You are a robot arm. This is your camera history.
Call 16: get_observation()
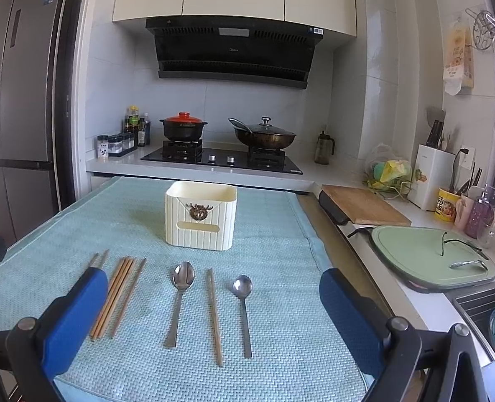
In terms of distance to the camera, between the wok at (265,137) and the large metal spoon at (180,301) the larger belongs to the wok.
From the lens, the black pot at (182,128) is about 47.1 inches away.
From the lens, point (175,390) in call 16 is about 9.8 inches away.
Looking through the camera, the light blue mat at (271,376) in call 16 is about 11.5 inches away.
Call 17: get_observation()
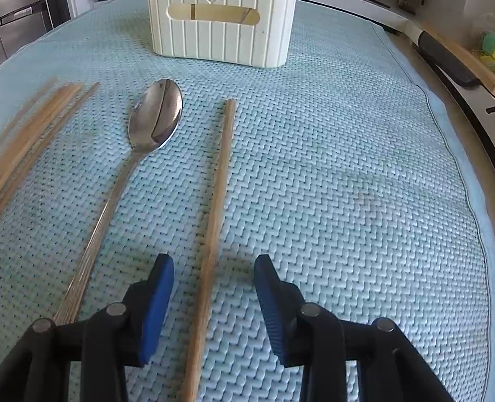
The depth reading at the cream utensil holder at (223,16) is 8.1 inches.
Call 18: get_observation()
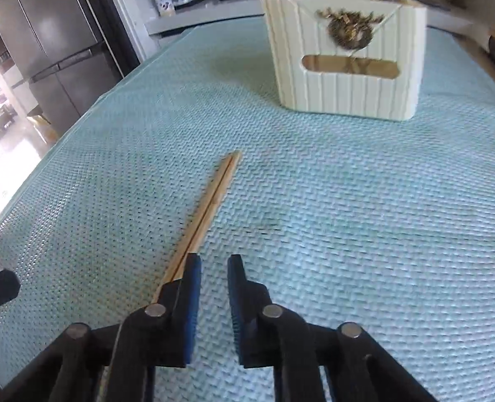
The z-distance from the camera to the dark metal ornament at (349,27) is 6.7 inches.
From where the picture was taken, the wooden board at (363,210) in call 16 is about 28.0 inches away.
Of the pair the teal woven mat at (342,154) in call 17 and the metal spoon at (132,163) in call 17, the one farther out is the teal woven mat.
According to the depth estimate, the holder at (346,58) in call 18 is 7.8 inches from the camera.
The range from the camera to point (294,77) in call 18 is 9.1 inches.
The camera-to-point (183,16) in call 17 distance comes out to 8.2 inches.
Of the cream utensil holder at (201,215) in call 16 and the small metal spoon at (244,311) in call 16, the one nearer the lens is the small metal spoon.
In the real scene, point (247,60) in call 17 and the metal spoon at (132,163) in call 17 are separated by 6.7 inches, point to point.
